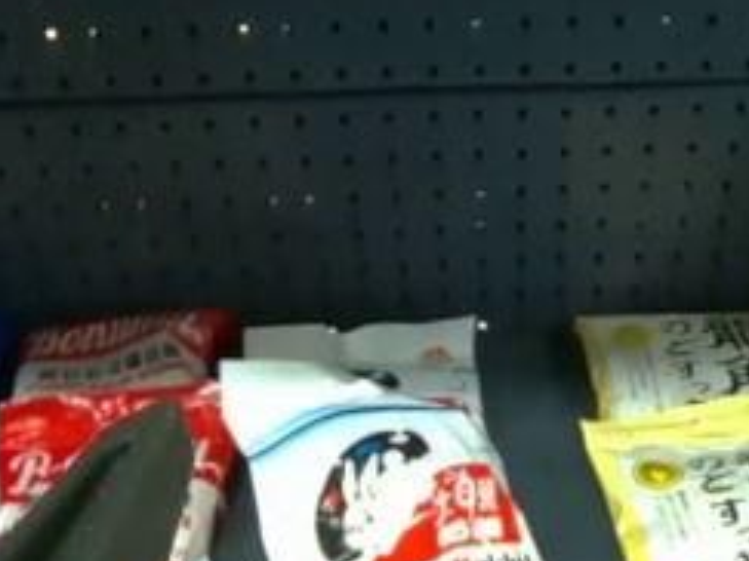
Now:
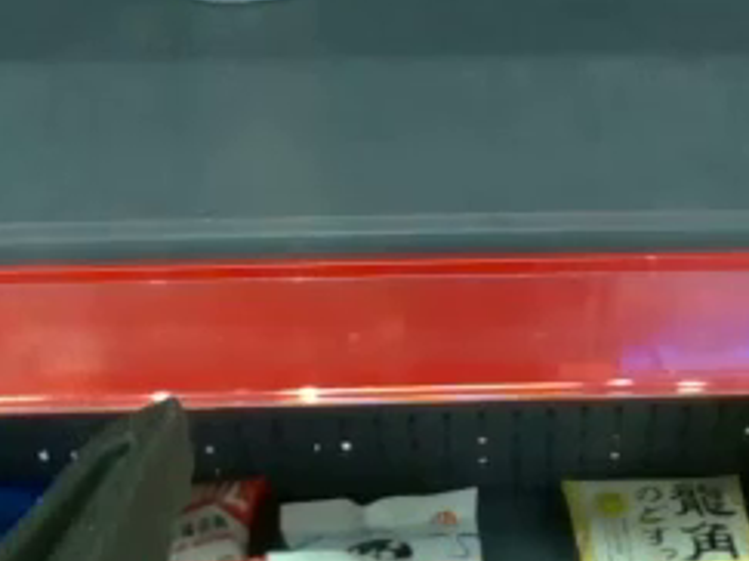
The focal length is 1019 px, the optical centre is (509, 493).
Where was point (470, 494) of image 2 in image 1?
[467, 327]
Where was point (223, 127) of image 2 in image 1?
out of view
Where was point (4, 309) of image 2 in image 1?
out of view
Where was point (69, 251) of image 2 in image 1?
out of view
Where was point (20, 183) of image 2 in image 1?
out of view
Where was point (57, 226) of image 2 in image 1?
out of view
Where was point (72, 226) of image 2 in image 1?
out of view
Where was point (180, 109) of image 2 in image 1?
out of view
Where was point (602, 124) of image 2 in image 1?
out of view
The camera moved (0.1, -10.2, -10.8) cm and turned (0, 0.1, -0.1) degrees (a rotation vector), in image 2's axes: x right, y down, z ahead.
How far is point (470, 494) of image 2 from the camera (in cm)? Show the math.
Match in image 1: (467, 327)
Lens distortion: small
Corrected for the turn = (467, 327) rotated by (0, -0.1, 0.1) degrees = (466, 327)
Shift in y = 327 - 494 = -167 px
Pixels from centre = 327 - 493 = -166 px
Depth = (focal length * move down - pixels from centre * move ahead) / shift = (1019 * (-10.2) - (-166) * (-10.8)) / (-167) = (-10393.8 - 1792.8) / (-167) = -12186.6 / (-167) = 73.0 cm
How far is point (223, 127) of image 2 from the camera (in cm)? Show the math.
Match in image 1: out of view, so can't triangulate
Depth ~ 31.7 cm
